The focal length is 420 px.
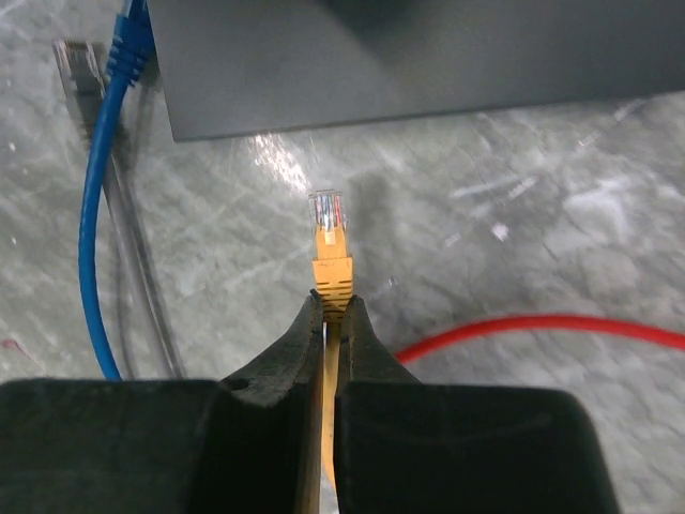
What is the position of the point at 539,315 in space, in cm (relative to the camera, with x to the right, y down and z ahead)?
(7.4, 2.4, 16.3)

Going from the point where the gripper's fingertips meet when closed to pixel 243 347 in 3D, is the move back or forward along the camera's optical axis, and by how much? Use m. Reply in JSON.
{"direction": "forward", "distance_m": 0.042}

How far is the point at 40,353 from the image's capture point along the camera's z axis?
21.5cm

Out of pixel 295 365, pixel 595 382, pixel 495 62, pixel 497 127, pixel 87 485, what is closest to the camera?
pixel 87 485

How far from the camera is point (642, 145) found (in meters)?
0.141

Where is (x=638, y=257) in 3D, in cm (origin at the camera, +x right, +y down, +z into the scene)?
(10.5, 0.1, 15.2)

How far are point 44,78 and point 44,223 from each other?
2.48 inches

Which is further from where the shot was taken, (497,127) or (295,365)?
(497,127)

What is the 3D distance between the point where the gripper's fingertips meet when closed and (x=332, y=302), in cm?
1.2

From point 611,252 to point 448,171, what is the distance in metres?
0.066

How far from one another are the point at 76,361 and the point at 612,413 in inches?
9.85

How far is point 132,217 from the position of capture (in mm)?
182

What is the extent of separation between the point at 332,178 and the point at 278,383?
101mm

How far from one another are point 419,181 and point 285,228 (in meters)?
0.057

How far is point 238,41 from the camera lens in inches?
5.08

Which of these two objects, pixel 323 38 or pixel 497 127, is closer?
pixel 323 38

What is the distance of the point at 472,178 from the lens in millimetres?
153

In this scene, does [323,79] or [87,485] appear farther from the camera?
[323,79]

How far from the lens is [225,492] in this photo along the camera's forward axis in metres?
0.040

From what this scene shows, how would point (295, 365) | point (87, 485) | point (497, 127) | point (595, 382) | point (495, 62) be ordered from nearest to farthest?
point (87, 485)
point (295, 365)
point (495, 62)
point (497, 127)
point (595, 382)

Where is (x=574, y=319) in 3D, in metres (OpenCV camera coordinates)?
(0.084, 0.024, 0.158)

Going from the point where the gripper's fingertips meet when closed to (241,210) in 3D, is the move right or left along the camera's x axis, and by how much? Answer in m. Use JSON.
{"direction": "left", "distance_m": 0.039}

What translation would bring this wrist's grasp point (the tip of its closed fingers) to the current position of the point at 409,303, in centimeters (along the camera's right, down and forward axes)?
(2.9, 0.1, 2.2)

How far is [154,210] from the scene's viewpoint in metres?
0.179

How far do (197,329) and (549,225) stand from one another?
15.5 centimetres

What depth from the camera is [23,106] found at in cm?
17.6

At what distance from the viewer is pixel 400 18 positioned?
0.393 ft
